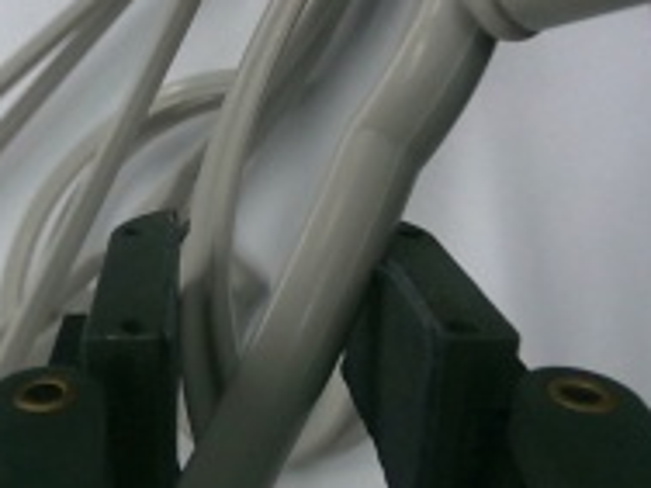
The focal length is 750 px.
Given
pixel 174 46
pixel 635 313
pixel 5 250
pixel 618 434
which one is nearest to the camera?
pixel 618 434

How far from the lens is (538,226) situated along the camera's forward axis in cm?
21.8

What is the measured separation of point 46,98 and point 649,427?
27.4 centimetres

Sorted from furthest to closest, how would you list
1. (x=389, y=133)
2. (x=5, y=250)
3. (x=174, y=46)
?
(x=5, y=250)
(x=174, y=46)
(x=389, y=133)

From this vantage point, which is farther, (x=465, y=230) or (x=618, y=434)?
(x=465, y=230)

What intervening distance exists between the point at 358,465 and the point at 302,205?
0.083 meters

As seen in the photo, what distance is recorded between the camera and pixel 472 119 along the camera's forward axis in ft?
0.782

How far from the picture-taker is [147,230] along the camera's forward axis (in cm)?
10.2

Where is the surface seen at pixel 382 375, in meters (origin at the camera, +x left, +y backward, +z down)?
(-0.006, -0.091, 0.015)

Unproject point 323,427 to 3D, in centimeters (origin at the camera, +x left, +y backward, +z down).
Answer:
(0.1, -20.7, 4.9)

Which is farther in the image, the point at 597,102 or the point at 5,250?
the point at 5,250

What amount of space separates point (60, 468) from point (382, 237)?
0.048 meters

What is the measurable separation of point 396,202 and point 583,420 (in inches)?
1.30

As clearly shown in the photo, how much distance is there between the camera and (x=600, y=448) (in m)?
0.067

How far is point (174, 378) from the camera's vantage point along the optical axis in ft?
0.255

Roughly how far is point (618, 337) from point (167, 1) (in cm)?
21.6

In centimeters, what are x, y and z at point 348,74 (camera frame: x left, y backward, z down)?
(-0.7, -26.1, -5.8)

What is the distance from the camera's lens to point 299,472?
0.209 metres

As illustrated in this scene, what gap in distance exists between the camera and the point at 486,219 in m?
0.223

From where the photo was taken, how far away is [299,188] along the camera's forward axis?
0.248 meters

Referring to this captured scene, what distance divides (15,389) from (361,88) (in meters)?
0.203

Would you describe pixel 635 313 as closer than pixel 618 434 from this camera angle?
No

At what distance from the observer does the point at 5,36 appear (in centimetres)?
33.8
